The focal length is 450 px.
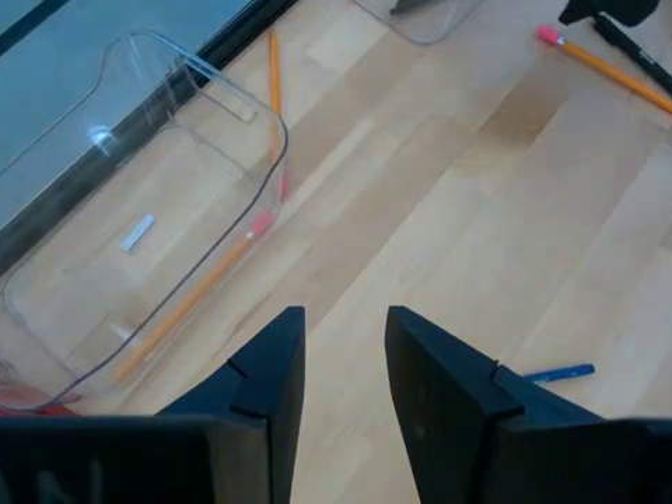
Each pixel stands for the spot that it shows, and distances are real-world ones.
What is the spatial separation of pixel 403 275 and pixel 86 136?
31.2cm

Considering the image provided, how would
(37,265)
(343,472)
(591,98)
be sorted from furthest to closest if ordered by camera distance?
1. (591,98)
2. (37,265)
3. (343,472)

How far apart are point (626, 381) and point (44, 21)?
6.289ft

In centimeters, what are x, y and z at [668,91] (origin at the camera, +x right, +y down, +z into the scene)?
(33.4, -16.2, 48.0)

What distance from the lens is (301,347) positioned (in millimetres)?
90

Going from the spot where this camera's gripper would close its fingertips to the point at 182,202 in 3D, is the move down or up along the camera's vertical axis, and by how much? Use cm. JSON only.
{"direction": "up", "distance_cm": 6.6}

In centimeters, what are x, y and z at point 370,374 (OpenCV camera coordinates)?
(2.7, 9.9, 36.9)

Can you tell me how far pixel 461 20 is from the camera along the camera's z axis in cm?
49.9

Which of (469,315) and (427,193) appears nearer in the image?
(469,315)

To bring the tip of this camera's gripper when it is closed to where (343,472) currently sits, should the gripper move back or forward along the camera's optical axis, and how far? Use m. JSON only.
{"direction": "forward", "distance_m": 0.234}

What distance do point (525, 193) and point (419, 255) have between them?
0.120m

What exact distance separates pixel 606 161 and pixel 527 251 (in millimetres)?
129

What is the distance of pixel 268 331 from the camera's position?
9.2cm

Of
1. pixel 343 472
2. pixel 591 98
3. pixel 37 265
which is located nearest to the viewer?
pixel 343 472

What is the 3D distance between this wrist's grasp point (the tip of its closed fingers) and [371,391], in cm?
27.2

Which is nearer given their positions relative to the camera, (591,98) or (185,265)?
(185,265)

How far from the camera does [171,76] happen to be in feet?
1.411

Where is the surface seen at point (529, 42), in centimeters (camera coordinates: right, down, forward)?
(20.4, -22.2, 49.4)

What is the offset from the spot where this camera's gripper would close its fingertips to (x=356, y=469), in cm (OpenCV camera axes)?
(1.3, 14.6, 23.5)

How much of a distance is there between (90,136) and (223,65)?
0.151 meters

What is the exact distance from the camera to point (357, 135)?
0.444m

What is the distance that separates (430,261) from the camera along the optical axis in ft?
1.329

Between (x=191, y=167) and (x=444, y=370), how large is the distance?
15.44 inches

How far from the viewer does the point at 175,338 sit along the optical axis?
0.368 m

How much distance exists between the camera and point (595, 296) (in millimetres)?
404

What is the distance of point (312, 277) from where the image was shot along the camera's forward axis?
1.289 ft

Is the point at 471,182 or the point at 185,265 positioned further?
the point at 471,182
